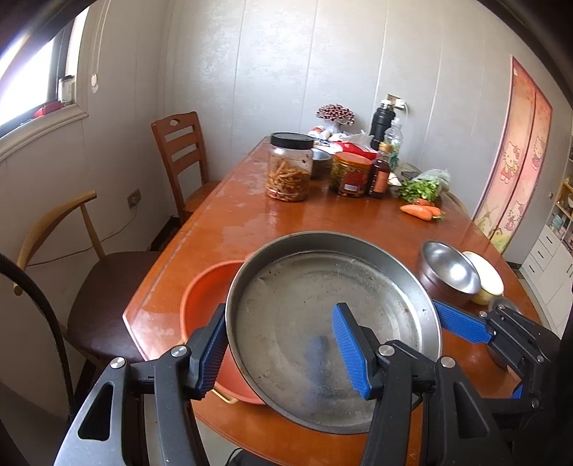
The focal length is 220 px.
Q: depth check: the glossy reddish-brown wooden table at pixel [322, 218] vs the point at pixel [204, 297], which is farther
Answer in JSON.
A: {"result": "glossy reddish-brown wooden table"}
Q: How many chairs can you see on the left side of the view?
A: There are two chairs on the left side.
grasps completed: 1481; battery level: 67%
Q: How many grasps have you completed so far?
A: 1481 grasps
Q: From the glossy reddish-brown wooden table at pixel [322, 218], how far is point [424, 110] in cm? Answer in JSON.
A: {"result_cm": 122.7}
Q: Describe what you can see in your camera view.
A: A black gripper is at a large metal bowl beside a round orange-red item on a glossy brown wooden table, with jars, bottles, carrots, leafy greens and more bowls further back and chairs along the left side.
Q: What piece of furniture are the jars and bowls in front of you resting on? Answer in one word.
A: Table
